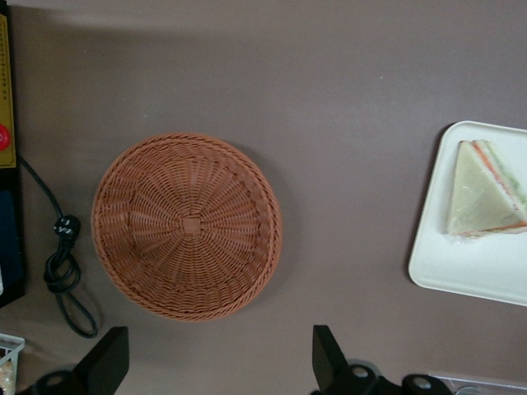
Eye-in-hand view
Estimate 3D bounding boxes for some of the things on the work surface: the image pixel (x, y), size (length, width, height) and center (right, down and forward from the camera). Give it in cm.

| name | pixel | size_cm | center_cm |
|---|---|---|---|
| brown wicker basket | [186, 226] | [28.2, 28.1, 5.8] | [-11.7, 4.6, 50.8] |

